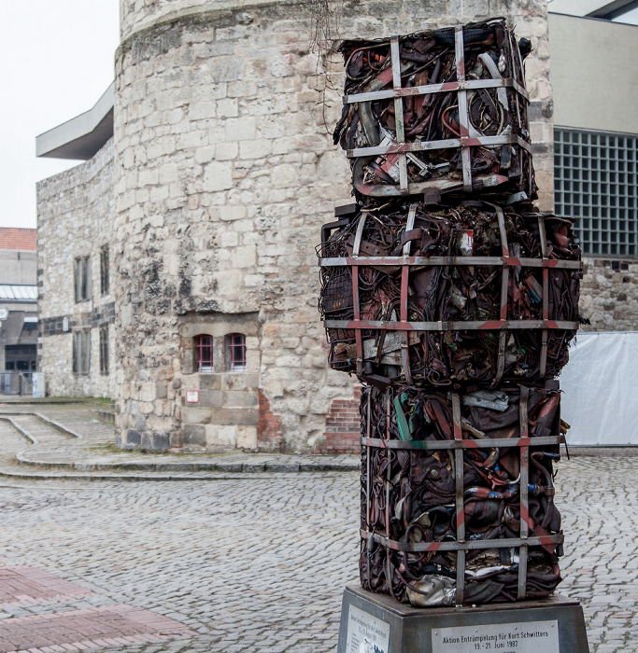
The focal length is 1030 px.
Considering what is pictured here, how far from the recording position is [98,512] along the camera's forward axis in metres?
10.1

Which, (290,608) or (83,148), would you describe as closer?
(290,608)

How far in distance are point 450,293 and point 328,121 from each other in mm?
9844

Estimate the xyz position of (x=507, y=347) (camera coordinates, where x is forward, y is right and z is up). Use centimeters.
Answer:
(430, 78, -9)

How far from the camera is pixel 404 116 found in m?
4.48

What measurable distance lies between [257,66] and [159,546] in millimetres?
7703

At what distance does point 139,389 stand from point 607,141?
35.1 feet

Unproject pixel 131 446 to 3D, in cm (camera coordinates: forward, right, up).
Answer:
(1498, -272, -174)

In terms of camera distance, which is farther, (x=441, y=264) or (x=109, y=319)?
(x=109, y=319)

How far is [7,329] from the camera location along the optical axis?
46781 millimetres

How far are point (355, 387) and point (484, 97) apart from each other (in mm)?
9097

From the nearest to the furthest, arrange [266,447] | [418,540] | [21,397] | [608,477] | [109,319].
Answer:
[418,540] → [608,477] → [266,447] → [109,319] → [21,397]

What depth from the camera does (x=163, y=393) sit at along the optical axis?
47.3ft

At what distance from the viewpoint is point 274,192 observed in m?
13.7

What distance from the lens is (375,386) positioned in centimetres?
451

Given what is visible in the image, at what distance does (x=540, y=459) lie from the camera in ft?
14.2

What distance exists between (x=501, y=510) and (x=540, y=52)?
34.9ft

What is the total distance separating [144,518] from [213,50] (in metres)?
7.12

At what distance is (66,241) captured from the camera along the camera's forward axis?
32125mm

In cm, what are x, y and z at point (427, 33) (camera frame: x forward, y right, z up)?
(445, 47, 126)

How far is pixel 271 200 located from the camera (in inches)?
541

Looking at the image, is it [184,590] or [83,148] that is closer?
[184,590]

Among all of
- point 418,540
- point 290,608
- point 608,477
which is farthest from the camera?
point 608,477
